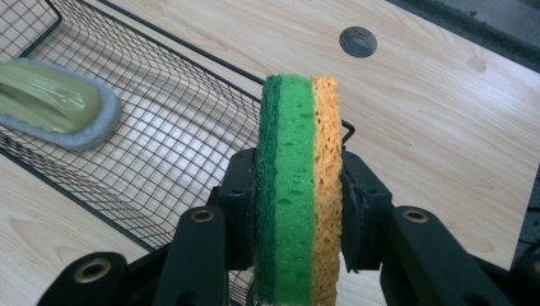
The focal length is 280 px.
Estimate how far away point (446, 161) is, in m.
0.310
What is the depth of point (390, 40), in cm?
36.1
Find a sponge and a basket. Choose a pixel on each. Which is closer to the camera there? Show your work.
Sponge: at (298, 149), depth ≈ 8.4 cm
Basket: at (149, 175), depth ≈ 29.0 cm
Depths: 8.4 < 29.0
Closer to the camera: sponge
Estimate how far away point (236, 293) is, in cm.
25.8
